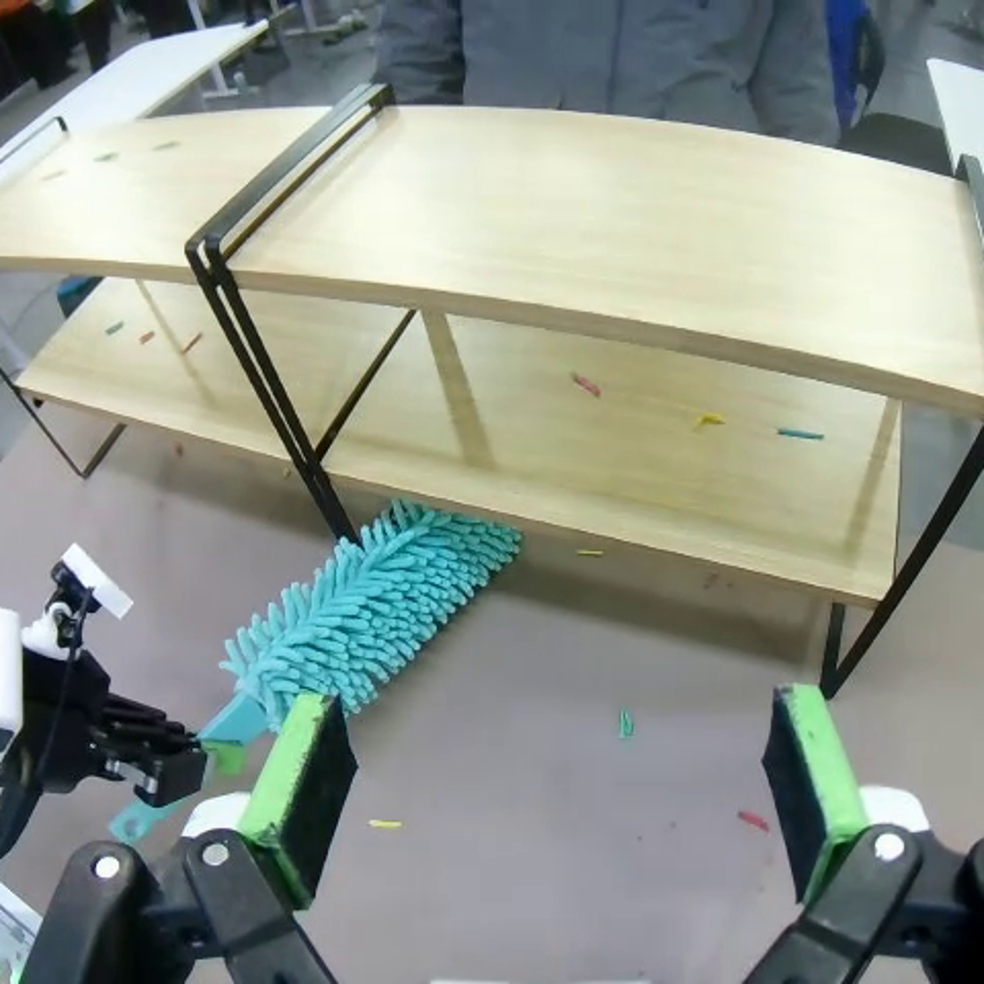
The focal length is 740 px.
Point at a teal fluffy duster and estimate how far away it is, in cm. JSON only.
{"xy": [347, 630], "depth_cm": 51.4}
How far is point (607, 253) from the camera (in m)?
0.341
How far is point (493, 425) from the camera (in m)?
0.523
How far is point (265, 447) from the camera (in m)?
0.534
